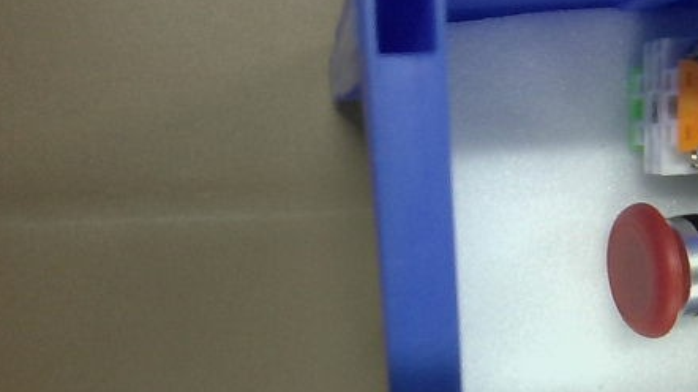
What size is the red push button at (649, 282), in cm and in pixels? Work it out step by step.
True size ≈ 3.8 cm
Opposite edges: (649, 204), (649, 337)
Apparent size = 337 - 204 = 133 px
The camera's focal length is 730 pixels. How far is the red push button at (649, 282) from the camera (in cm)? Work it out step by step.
Distance from the camera = focal length × true size / apparent size = 730 × 3.8 / 133 = 20.9 cm
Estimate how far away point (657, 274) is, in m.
0.20
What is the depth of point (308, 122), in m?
0.23
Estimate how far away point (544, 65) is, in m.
0.22
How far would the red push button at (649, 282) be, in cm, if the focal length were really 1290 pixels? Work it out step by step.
Distance from the camera = focal length × true size / apparent size = 1290 × 3.8 / 133 = 36.9 cm
